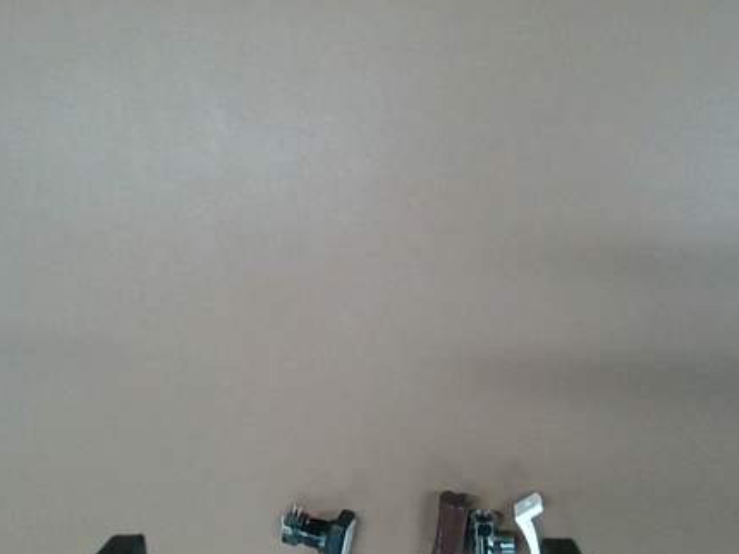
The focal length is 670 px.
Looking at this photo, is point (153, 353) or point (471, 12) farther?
point (153, 353)

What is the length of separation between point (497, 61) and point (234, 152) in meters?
0.226

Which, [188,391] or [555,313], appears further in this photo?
[188,391]

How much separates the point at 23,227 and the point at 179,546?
323 mm

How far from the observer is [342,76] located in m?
0.551

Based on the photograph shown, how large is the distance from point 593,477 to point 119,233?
0.467 meters

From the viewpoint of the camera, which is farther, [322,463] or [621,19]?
[322,463]

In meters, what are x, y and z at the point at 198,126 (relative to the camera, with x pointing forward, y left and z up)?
(0.567, 0.142, 0.124)

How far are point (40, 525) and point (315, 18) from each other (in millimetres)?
529

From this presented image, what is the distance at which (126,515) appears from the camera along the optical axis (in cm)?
62.0

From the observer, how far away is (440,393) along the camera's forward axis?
576mm

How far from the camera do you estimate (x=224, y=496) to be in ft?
1.994

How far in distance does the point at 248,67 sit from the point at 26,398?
361 mm

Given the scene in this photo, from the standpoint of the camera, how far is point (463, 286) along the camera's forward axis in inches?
22.14

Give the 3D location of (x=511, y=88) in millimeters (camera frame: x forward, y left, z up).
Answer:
(539, -113, 149)

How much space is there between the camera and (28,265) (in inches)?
23.52

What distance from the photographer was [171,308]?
59.0 cm

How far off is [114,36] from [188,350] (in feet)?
0.879

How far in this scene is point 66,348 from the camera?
0.604 meters

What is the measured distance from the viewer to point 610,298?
1.809 feet

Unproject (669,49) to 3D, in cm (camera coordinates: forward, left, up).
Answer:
(52.4, -23.4, 17.7)
